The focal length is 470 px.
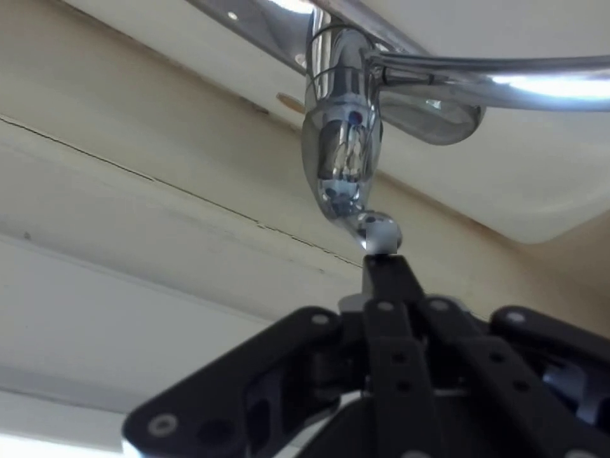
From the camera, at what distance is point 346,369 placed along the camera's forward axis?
0.407 feet

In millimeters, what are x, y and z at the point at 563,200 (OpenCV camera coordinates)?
(244, -27, 443)

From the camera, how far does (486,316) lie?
465 mm

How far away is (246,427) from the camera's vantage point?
8.8 centimetres

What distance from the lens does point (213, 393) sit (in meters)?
0.09

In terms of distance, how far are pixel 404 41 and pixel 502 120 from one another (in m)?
0.11

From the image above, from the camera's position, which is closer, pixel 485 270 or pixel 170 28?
pixel 170 28

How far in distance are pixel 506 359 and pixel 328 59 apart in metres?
0.23

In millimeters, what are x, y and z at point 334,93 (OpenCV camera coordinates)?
(16, -74, 256)

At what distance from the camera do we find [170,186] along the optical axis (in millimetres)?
334

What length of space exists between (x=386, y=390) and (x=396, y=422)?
1.0cm

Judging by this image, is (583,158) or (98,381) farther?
(583,158)

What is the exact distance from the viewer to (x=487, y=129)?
1.247ft

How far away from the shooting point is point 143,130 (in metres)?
0.33

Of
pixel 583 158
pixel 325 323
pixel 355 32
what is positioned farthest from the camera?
pixel 583 158

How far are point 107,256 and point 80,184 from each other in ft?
0.17

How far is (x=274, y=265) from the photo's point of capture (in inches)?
14.28
